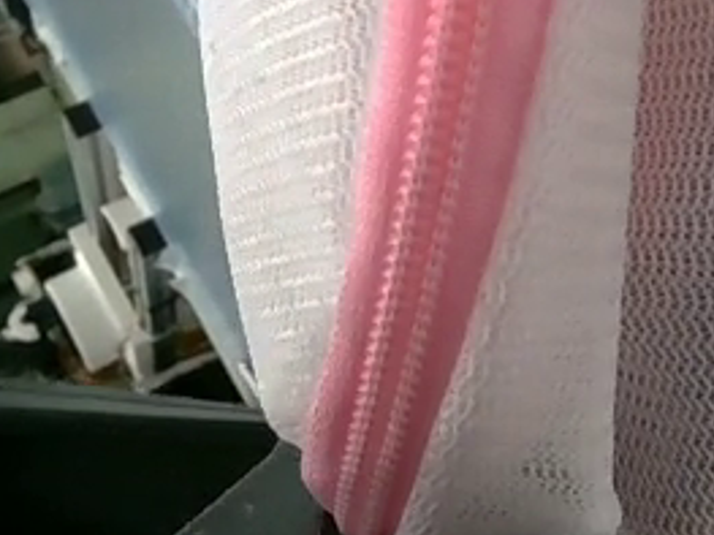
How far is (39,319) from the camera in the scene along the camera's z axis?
3.938 ft

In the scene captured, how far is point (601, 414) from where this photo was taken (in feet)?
0.288

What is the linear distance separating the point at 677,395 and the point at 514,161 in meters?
0.038

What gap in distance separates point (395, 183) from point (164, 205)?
756 millimetres

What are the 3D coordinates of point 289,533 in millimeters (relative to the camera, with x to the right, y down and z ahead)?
(-6, 22, 88)

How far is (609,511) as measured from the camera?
0.093m

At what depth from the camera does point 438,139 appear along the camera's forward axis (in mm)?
74

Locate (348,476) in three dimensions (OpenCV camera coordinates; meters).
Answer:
(-0.001, 0.017, 0.087)

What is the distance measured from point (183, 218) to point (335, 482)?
2.314 feet

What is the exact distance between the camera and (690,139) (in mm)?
93

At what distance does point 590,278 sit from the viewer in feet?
0.269

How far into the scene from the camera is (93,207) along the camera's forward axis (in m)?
1.039

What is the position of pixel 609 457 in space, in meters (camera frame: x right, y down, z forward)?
(0.022, 0.016, 0.090)

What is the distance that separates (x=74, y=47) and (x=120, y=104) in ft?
0.277

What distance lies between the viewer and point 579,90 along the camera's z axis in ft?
0.248

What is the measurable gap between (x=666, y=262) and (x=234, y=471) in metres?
0.101

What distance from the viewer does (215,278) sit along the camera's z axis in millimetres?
769

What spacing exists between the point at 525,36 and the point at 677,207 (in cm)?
3.0
